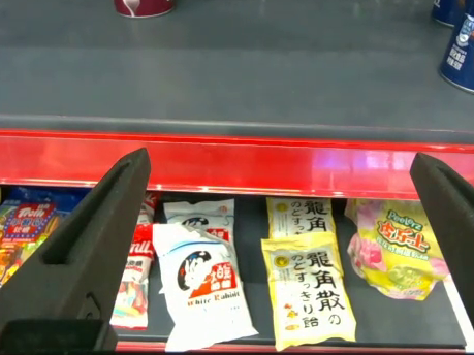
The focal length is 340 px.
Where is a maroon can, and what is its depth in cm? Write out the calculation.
Position in the image: (141, 1)
Opposite edges: (114, 1), (172, 1)
Size in pixels = 172 − 114 = 58 px
Actual size ≈ 5.3 cm
Depth = focal length × actual size ÷ size in pixels = 340 × 5.3 ÷ 58 = 31.1 cm
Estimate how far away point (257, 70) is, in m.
0.243
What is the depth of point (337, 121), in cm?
19.9
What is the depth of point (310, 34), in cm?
28.8
